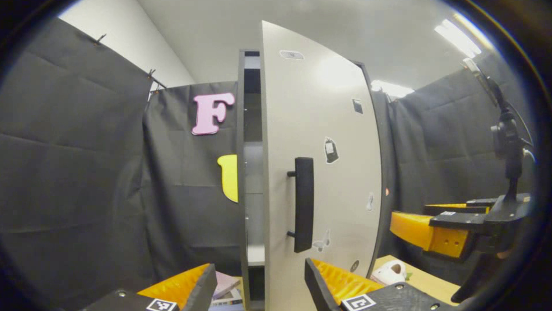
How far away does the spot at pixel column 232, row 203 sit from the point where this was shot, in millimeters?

1028 millimeters.

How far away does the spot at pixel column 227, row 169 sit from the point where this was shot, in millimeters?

1087 millimeters.

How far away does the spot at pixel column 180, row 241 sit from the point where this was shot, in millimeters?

897 millimeters.

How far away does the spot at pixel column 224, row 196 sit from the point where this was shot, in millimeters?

1026 millimeters.

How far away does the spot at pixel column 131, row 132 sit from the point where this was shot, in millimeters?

901 millimeters.

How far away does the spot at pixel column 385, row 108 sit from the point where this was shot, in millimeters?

1288 millimeters.

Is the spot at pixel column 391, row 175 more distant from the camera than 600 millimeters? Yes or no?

Yes.

